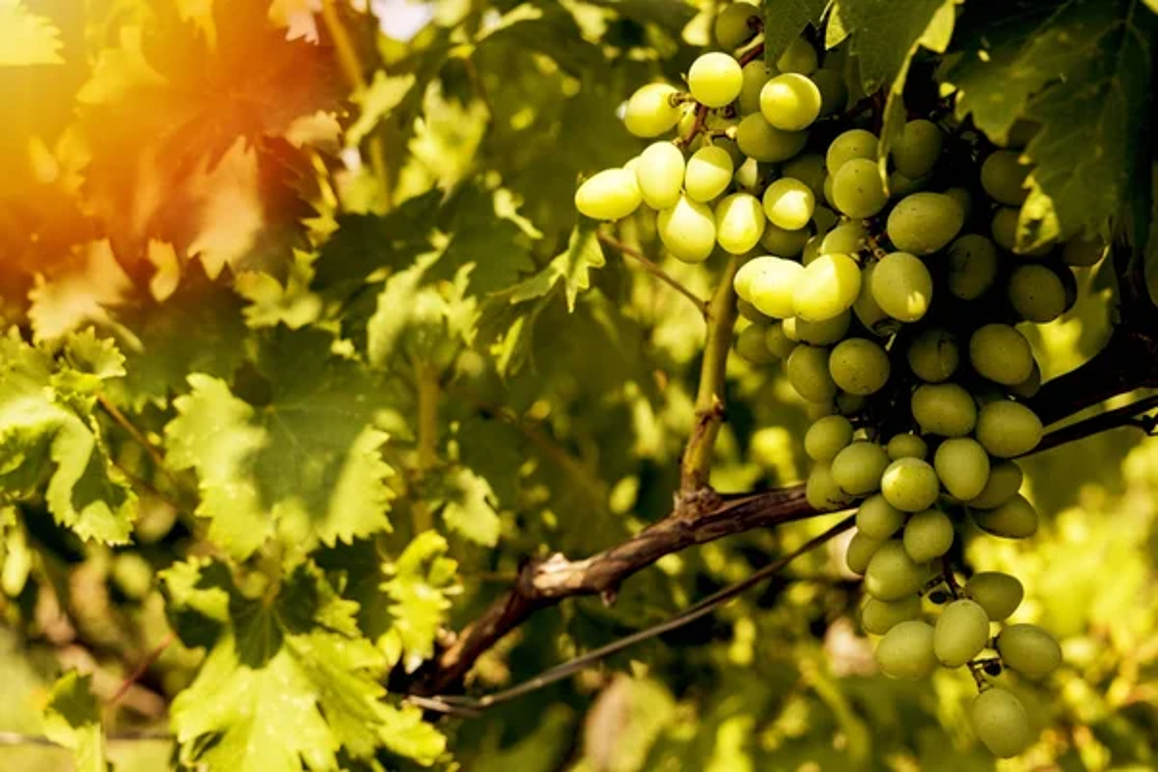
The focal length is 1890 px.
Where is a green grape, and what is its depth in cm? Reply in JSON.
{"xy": [925, 222], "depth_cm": 53.1}
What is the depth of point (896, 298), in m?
0.53
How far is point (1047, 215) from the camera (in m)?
0.49
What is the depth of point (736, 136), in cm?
59.2
